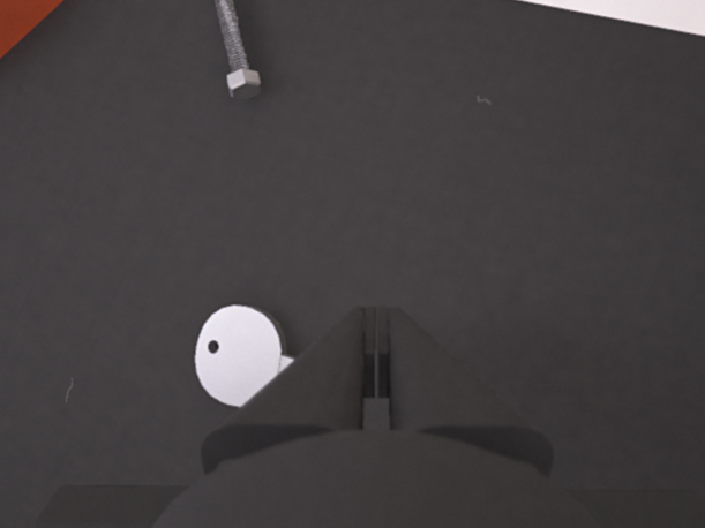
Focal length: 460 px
1. how should the end effector move to reach the key, relative to itself
Report lengths in centimeters. A rough figure will do. Say it as you would aloud.
four centimetres to the left, two centimetres down and two centimetres forward
2. sideways move needed to align with the bolt? Report lengths in centimeters. A rough figure will do. Say it as you would aloud.
four centimetres to the left
3. If the gripper were to line up with point (143, 344), would it shift left or right?
left
4. What horizontal-and-vertical displacement aligns the gripper with point (308, 31)? Report lengths in centimeters. A rough figure will do. Say it as you would aloud.
two centimetres to the left and six centimetres up
5. I'm teleoperating. How do I nudge the gripper in its own frame to get to point (646, 190)? Report lengths in centimeters. A rough figure will do. Say it as you would aloud.
seven centimetres to the right, three centimetres up and two centimetres forward
6. Is moving up or moving down in the wrist cam view what aims the gripper at the bolt?
up
